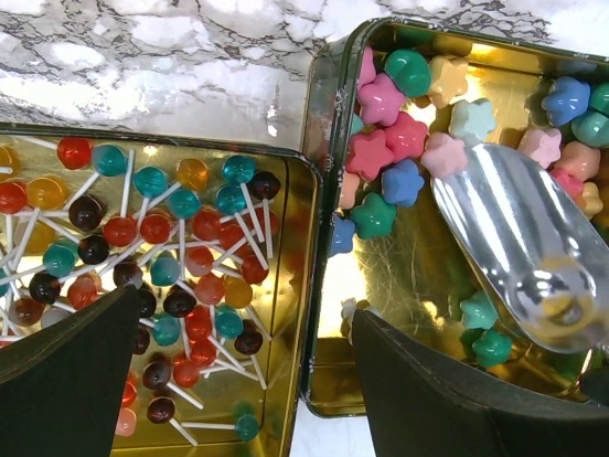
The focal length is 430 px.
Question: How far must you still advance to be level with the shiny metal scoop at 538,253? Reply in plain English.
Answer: The shiny metal scoop at 538,253 lies ahead of the gripper tips, along the gripper axis, by 6.0 centimetres.

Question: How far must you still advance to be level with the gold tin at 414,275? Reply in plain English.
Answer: The gold tin at 414,275 lies ahead of the gripper tips, along the gripper axis, by 7.2 centimetres.

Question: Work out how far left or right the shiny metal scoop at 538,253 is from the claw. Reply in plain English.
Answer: The horizontal offset in the image from the tool tip to the shiny metal scoop at 538,253 is 14.6 centimetres right.

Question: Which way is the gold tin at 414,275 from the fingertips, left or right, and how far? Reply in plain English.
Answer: To be in line with the gold tin at 414,275, the fingertips should slide 9.5 centimetres right.

